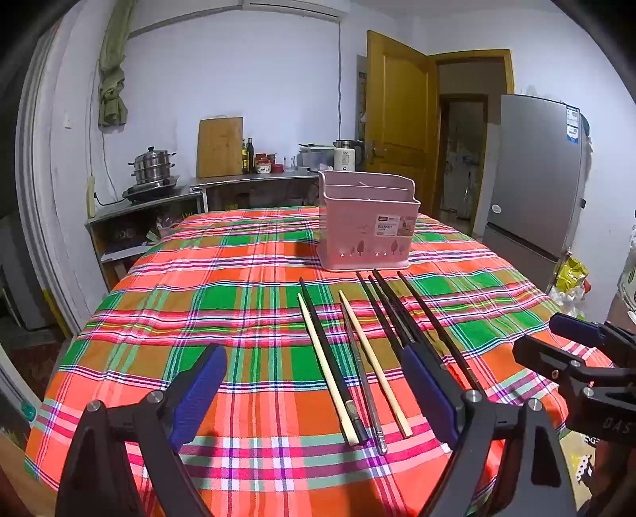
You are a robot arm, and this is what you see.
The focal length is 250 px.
**Is the steamer pot @ 153,167 in excess of 200 centimetres from the lens?**
No

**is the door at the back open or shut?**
it's open

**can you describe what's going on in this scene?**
it's a home kitchen or dining area seen from just above a table with a bright checked cloth, where a pink plastic container stands behind a loose bunch of dark and light chopsticks. black gripper arms reach in from the bottom corners. further back there's a counter with cookware and bottles, a doorway and a grey fridge.

**Is the spot at 380,256 in front of the spot at 523,328, as seen from the camera?**
No

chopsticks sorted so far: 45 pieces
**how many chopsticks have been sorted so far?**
45 pieces

**I need to know if the plaid tablecloth @ 239,278 is closer than 43 centimetres to the camera.**
Yes

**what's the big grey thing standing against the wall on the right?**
a fridge

**Is the wooden door @ 398,115 more distant from the camera than 83 centimetres?**
Yes

